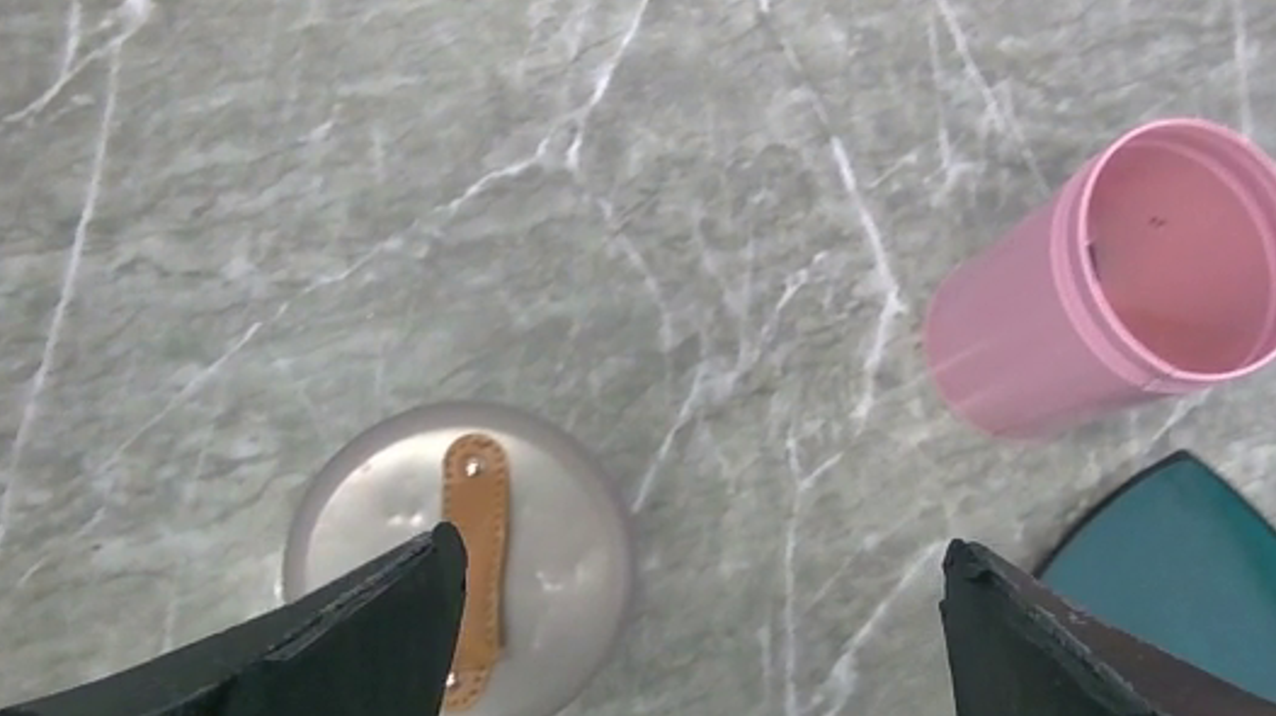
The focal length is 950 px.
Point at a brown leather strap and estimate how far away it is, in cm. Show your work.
Pixel: (476, 476)
Edge pixels: (475, 435), (475, 700)
Apparent size = 700 - 435 = 265 px
Physical size ≈ 7.9 cm
Distance from the camera = focal length * physical size / apparent size = 950 * 7.9 / 265 = 28.3 cm
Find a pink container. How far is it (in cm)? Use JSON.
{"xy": [1165, 270], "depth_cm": 45.5}
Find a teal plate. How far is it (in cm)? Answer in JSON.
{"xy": [1175, 561], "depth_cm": 49.6}
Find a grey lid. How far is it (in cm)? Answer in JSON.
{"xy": [372, 498], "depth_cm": 28.4}
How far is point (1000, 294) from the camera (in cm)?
42.2
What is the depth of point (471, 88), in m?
0.480
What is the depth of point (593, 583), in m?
0.298
